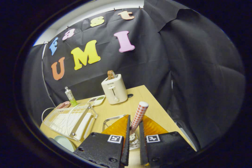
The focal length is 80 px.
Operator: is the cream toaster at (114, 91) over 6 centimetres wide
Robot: yes
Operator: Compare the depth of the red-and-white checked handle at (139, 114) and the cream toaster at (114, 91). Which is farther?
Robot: the cream toaster
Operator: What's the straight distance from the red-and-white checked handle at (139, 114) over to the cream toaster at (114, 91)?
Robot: ~33.7 centimetres
